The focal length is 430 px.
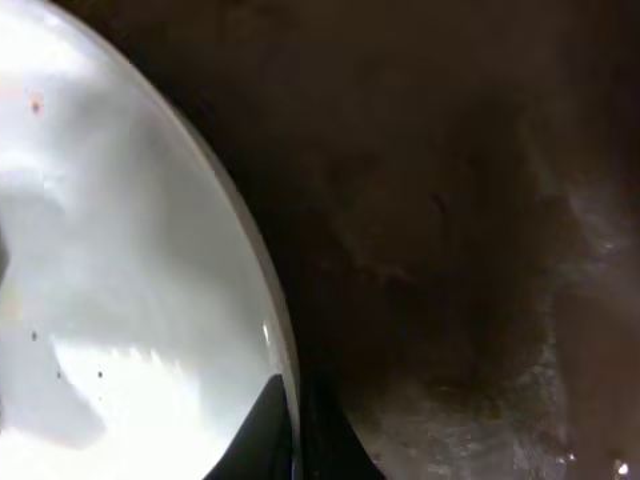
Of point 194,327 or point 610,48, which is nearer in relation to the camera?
point 610,48

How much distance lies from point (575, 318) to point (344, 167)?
5.2 centimetres

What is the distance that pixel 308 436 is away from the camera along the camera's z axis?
0.07 metres

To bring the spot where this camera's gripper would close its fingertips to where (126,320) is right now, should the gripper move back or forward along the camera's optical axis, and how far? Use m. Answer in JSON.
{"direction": "forward", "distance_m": 0.024}

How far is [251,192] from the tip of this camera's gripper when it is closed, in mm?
47

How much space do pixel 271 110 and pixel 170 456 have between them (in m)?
0.10

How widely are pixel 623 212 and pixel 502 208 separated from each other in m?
0.02

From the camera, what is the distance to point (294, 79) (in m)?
0.09

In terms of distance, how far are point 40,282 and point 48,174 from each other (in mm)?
34

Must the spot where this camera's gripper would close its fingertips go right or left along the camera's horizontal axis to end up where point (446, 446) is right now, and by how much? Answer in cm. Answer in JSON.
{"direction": "right", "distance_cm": 3.2}

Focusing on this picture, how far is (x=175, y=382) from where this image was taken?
117 millimetres

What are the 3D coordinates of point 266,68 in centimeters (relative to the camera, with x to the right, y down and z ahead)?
(-1.2, -3.7, 9.3)

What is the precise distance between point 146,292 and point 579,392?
10.1cm

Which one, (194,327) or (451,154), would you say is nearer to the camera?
(451,154)

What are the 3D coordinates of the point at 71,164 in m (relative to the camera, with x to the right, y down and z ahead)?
(-0.068, -0.021, 0.114)

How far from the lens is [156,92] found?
102mm

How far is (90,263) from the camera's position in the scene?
4.69 inches

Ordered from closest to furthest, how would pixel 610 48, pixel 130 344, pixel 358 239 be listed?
pixel 610 48 → pixel 358 239 → pixel 130 344

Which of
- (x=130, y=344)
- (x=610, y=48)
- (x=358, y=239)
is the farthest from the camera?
(x=130, y=344)

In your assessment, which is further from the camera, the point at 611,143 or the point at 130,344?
the point at 130,344

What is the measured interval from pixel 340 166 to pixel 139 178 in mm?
53

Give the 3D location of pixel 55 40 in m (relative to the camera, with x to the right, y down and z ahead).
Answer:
(-0.070, -0.053, 0.110)

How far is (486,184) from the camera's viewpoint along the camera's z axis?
0.271 feet

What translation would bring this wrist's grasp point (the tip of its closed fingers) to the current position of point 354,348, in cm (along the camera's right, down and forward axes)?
(1.3, -1.0, 0.3)

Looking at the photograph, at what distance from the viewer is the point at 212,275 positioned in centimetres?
10.6

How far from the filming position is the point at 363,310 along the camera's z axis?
3.74 inches

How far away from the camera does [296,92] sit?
9.2 cm
